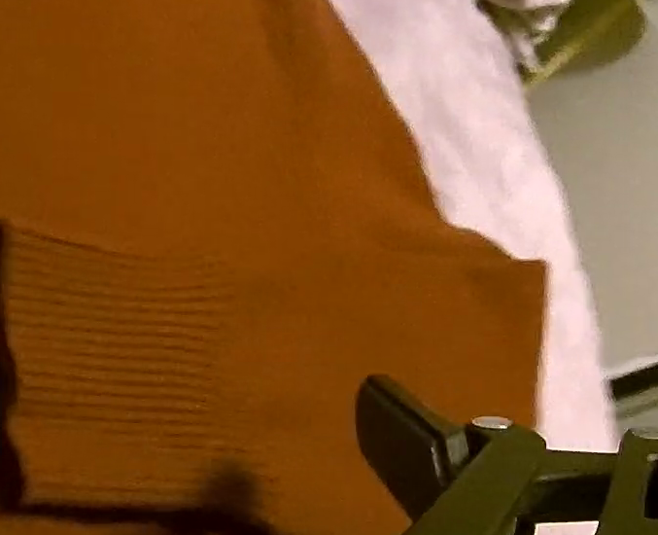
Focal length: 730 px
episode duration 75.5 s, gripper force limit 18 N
Query: Now determine: point 525,471 or the bed near 464,54, which is farther from the camera? Answer in a sentence.
Result: The bed near 464,54 is farther.
Query: Depth estimate for point 456,164, please. Tell me briefly.
Result: Looks like 0.459m.
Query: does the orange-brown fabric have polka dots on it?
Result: No, no dots
Query: Quick one: depth of point 635,391? Answer in a sentence.
Result: That's 1.593m.
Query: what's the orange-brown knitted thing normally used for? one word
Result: Wearing
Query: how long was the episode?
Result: The episode lasted 75.5 s.
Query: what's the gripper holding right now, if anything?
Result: Nothing that I can see
